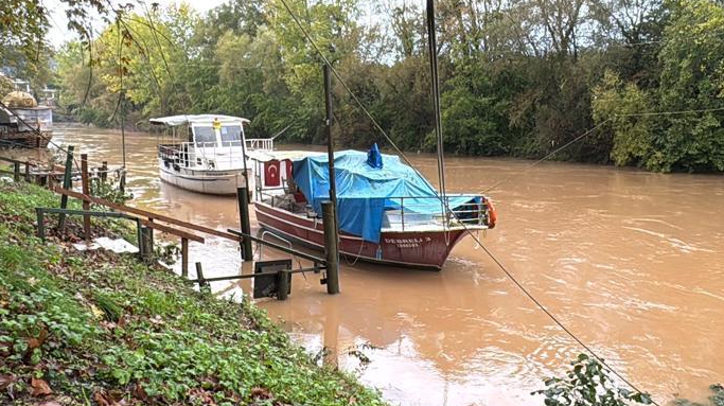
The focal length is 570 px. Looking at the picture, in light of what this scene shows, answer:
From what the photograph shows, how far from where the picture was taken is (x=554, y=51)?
33.5 meters

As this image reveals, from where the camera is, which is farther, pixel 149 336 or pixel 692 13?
pixel 692 13

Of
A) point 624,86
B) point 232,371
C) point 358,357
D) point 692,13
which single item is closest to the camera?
point 232,371

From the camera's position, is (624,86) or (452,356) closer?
(452,356)

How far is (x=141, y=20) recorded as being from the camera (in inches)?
217

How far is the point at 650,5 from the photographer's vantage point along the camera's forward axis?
29.5m

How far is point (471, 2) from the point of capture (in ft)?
114

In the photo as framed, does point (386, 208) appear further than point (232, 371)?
Yes

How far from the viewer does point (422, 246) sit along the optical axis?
1190cm

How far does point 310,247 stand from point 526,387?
7601mm

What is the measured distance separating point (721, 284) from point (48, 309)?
1191 cm

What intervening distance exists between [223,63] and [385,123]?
18.8 meters

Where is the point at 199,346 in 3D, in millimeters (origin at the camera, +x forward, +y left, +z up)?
(4793, 1352, -1193)

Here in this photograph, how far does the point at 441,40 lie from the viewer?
3576 centimetres

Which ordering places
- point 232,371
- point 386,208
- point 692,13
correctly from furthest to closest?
point 692,13 → point 386,208 → point 232,371

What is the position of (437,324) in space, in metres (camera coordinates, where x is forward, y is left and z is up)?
(9.58, -1.25, -2.03)

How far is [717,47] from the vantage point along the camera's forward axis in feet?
76.9

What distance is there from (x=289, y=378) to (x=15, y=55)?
2416 cm

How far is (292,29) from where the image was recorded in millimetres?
43209

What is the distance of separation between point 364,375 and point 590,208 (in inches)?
571

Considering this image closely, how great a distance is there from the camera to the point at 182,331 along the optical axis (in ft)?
17.5

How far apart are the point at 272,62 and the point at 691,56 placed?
3176 cm

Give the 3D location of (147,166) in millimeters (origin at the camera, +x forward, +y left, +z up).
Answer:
(34134, 12757, 2150)
